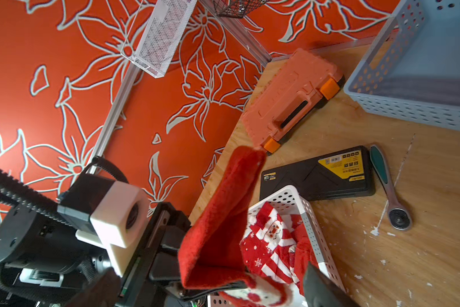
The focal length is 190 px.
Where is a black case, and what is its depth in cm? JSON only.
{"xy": [319, 185], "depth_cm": 41.0}
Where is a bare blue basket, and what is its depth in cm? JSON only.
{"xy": [427, 83], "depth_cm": 34.0}
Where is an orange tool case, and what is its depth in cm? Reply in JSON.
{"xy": [307, 81], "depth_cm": 49.3}
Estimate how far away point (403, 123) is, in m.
0.351
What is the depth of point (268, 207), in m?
0.427
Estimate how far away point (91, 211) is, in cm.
12.8
